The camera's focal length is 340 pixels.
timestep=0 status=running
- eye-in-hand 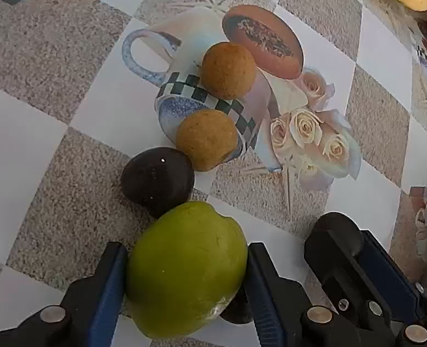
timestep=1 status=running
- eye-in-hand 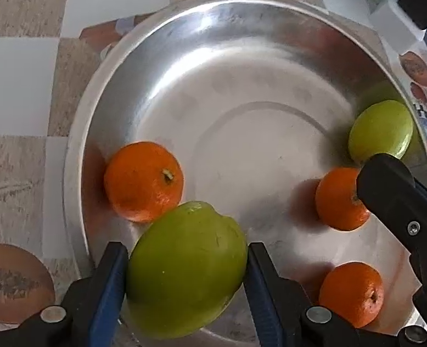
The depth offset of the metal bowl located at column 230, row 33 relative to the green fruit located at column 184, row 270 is 0.088 m.
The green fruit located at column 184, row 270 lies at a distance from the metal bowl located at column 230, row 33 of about 0.144 m.
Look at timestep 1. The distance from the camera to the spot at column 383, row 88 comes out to 0.212 m.
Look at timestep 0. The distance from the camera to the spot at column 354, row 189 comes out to 0.186 m.
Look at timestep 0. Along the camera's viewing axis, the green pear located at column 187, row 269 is 0.100 m out.
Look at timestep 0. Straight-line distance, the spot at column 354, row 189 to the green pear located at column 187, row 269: 0.126 m.
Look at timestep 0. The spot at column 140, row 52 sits 0.142 m from the camera.
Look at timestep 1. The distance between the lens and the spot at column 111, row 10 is 0.182 m.
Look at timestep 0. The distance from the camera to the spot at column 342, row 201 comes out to 0.181 m.
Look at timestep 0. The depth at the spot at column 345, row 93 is 0.195 m.
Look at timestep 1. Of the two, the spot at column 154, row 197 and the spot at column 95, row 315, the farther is the spot at column 154, row 197.
